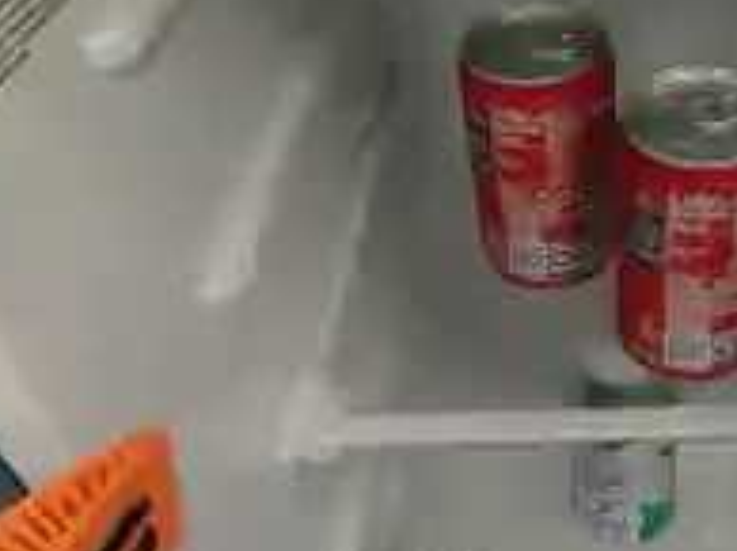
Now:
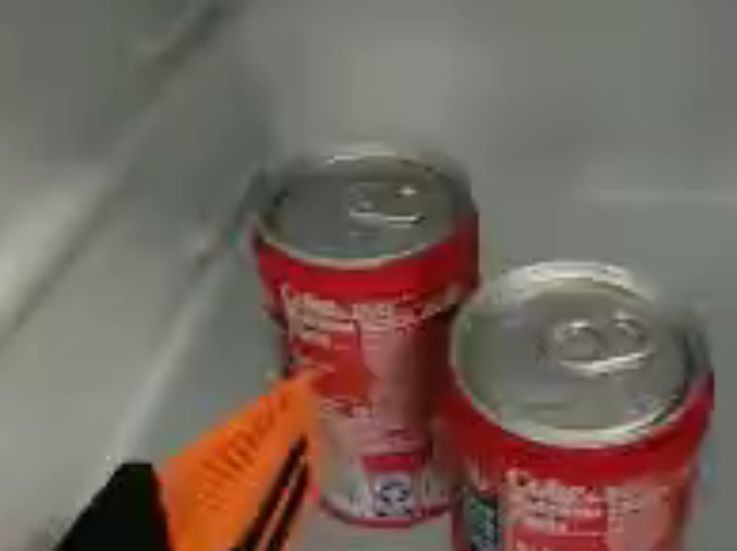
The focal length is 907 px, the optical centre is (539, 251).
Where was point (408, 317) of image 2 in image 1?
[578, 118]
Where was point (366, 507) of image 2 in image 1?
[543, 271]
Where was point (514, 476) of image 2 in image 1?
[673, 195]
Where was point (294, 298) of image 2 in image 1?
[497, 113]
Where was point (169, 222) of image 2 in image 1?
[353, 92]
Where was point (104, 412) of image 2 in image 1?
[336, 230]
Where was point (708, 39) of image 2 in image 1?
out of view
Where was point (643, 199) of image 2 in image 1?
[705, 52]
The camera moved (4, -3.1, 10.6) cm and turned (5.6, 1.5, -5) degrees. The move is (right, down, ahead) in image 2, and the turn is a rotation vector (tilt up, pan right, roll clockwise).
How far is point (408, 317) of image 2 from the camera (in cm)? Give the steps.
Match in image 1: (578, 118)
Lens distortion: small
Corrected for the turn = (578, 118) rotated by (-5.6, -1.5, 5) degrees = (561, 210)
Shift in x = 561 - 408 = 153 px
Pixels from centre = 561 - 539 = 22 px
Depth = (focal length * move right - pixels from centre * move ahead) / shift = (907 * 4 - 22 * 10.6) / 153 = (3628 - 233.2) / 153 = 3394.8 / 153 = 22.2 cm
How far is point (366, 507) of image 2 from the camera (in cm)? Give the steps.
Match in image 1: (543, 271)
Lens distortion: small
Corrected for the turn = (543, 271) rotated by (-5.6, -1.5, 5) degrees = (514, 359)
Shift in x = 514 - 366 = 148 px
Pixels from centre = 514 - 539 = -25 px
Depth = (focal length * move right - pixels from centre * move ahead) / shift = (907 * 4 - (-25) * 10.6) / 148 = (3628 - (-265)) / 148 = 3893 / 148 = 26.3 cm
